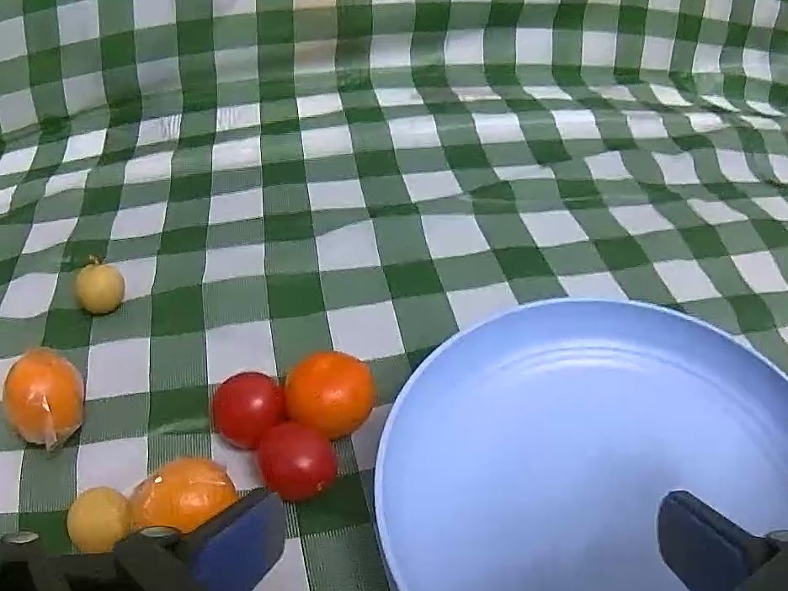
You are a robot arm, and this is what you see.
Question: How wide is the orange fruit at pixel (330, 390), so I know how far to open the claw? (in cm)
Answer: 3.7 centimeters

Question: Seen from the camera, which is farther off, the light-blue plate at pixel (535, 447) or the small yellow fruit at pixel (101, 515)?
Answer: The light-blue plate

